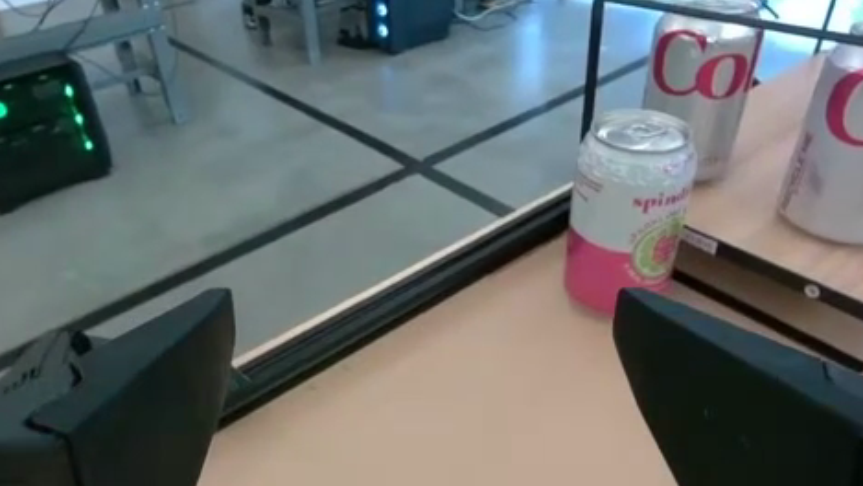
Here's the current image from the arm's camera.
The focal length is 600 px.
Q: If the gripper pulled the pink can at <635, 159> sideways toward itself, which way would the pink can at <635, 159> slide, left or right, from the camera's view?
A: left
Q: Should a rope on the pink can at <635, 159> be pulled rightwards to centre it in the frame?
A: no
